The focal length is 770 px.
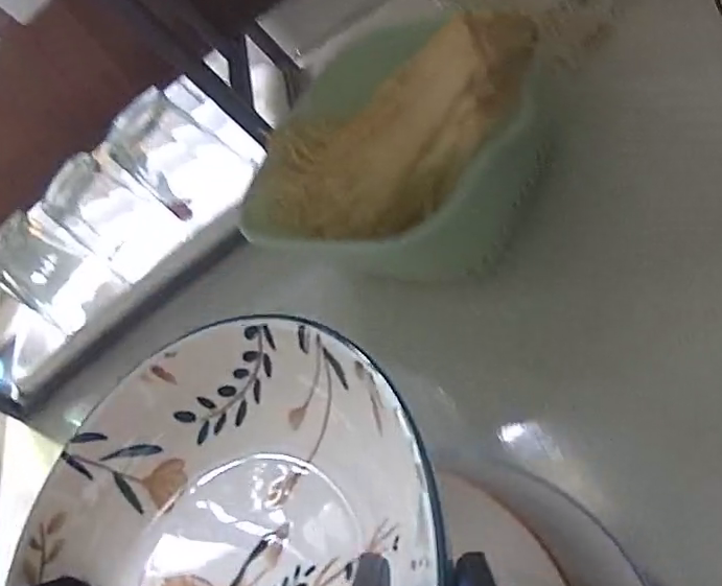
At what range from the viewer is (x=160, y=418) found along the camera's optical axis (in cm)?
22.5

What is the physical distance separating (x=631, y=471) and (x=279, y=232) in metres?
0.188

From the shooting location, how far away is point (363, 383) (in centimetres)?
17.6

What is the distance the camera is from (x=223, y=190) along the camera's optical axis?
0.485 meters

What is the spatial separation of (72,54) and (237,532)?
360 mm

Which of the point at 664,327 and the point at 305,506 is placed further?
the point at 664,327

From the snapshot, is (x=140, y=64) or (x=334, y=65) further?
(x=140, y=64)

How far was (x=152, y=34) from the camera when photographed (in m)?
0.370

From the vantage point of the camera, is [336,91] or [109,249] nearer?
[336,91]

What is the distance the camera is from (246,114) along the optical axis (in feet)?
1.342

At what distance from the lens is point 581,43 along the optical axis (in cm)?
38.4

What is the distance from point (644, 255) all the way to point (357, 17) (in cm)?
34.4

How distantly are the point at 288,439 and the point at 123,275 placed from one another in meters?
0.350

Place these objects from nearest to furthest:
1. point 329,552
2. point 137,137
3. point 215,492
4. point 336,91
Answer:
point 329,552 < point 215,492 < point 336,91 < point 137,137

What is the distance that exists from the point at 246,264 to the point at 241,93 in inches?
4.08

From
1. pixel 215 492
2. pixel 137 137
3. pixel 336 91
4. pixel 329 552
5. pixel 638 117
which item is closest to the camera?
pixel 329 552

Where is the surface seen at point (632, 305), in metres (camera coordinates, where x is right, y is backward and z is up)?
(0.106, -0.290, -0.003)

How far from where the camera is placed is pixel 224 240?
18.71 inches

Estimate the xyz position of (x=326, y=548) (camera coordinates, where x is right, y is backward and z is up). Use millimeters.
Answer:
(-9, -182, -62)

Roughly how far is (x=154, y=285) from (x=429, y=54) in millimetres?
259

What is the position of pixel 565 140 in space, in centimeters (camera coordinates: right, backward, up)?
(9.8, -36.1, 7.5)

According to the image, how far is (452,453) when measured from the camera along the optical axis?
29.2 cm

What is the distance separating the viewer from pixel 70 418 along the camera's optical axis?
0.502 meters
